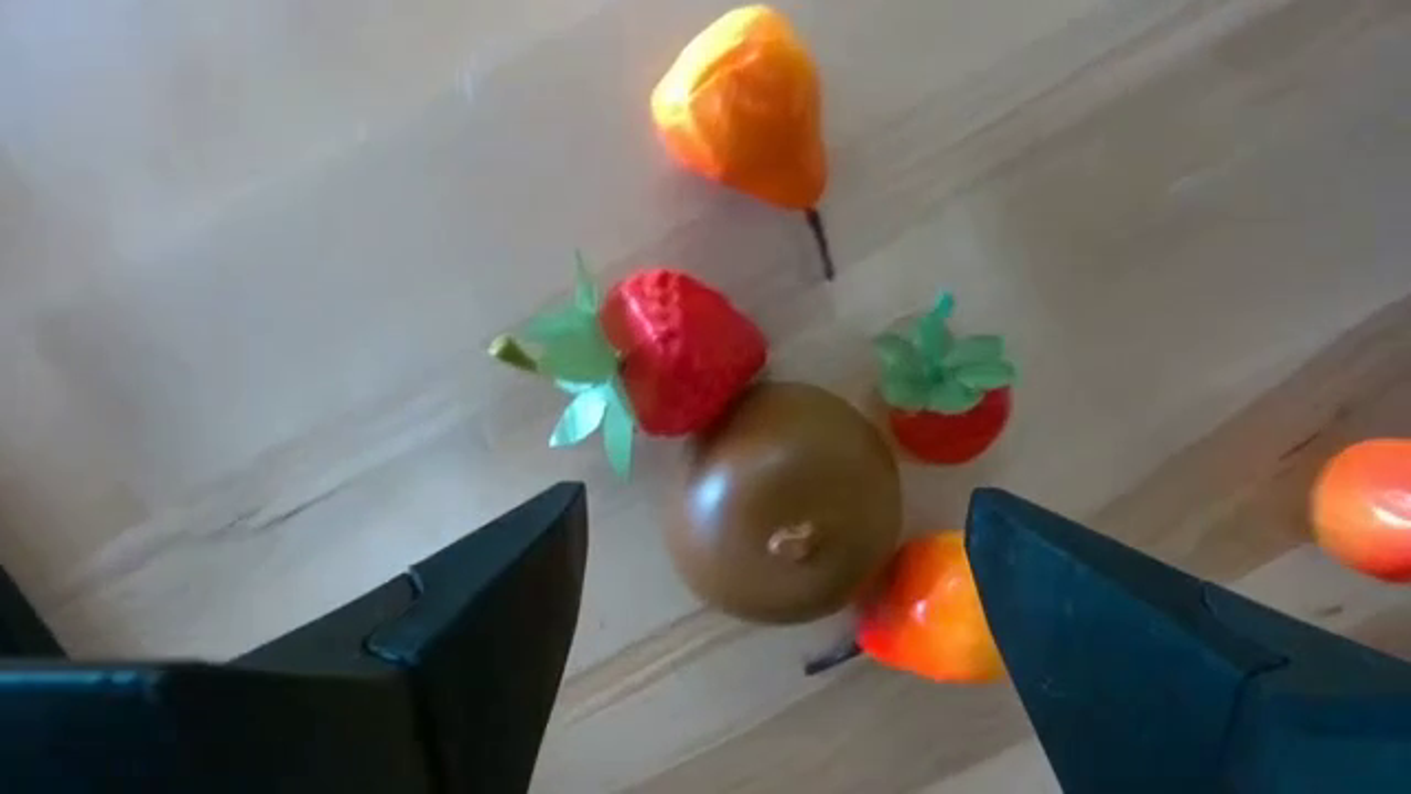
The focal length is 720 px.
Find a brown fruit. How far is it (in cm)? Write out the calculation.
Pixel: (785, 526)
Edge pixels: (736, 614), (844, 399)
Apparent size = sqrt((844 - 736)**2 + (614 - 399)**2) = 241 px
Physical size ~ 4.7 cm
Depth = focal length * physical size / apparent size = 720 * 4.7 / 241 = 14.0 cm
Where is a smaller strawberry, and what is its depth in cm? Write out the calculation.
Pixel: (949, 376)
Edge pixels: (908, 329), (986, 446)
Apparent size = sqrt((986 - 908)**2 + (446 - 329)**2) = 141 px
Physical size ~ 3.0 cm
Depth = focal length * physical size / apparent size = 720 * 3.0 / 141 = 15.3 cm
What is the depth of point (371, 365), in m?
0.15
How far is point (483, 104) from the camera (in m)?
0.15
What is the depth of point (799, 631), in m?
0.17
